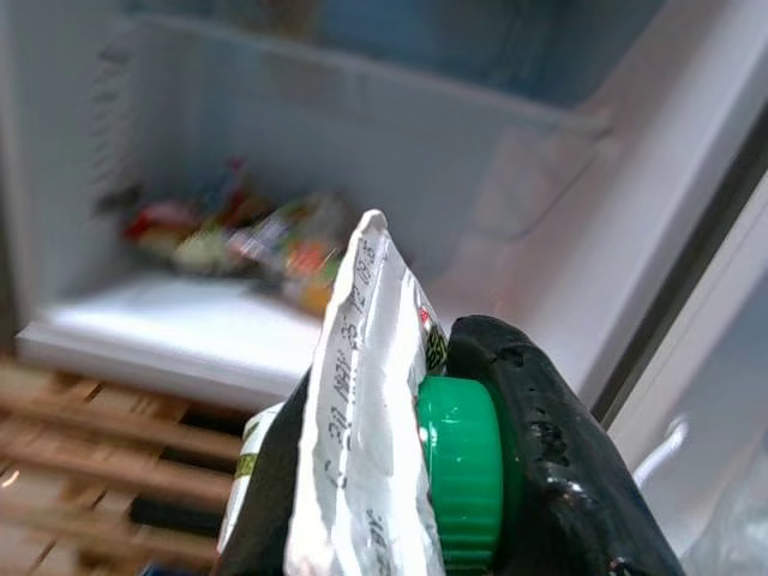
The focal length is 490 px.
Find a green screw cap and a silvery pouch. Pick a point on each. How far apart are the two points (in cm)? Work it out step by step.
Green screw cap: pixel (462, 461), depth: about 6.5 cm
Silvery pouch: pixel (359, 360), depth: about 6.9 cm
Offset across the image: about 1.9 cm
Depth offset = 6.9 - 6.5 = 0.4 cm
Distance = sqrt(offset across the image^2 + depth offset^2) = sqrt(1.9^2 + 0.4^2) = 1.9 cm
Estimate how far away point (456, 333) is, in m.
0.09
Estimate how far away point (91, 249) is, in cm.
35.1
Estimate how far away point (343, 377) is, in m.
0.06
